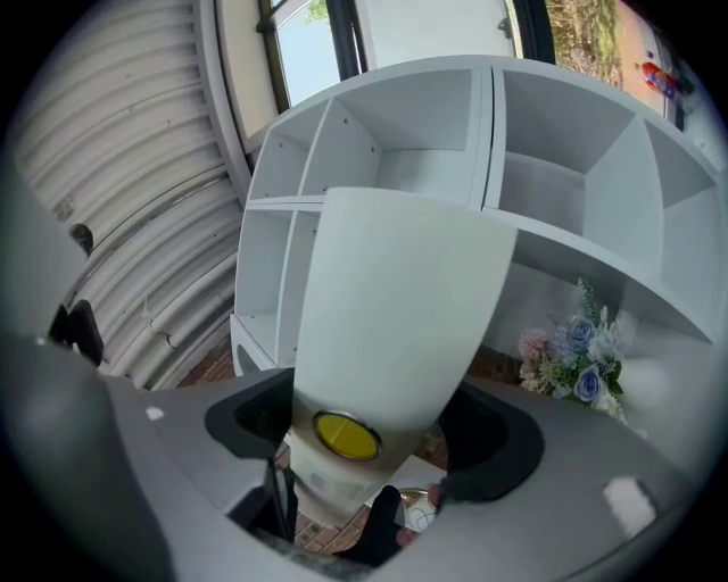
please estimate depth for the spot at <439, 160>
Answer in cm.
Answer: The spot at <439, 160> sits about 36.8 centimeters away.
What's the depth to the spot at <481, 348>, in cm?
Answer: Roughly 74.8 centimeters from the viewpoint.
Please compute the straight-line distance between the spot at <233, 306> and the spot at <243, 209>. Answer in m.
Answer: Somewhere around 0.778 meters.
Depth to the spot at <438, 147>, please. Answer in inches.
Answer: Close to 13.9 inches.
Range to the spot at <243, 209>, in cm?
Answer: About 114.1 centimeters.
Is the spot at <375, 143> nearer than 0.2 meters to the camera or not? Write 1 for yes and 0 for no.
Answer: 0
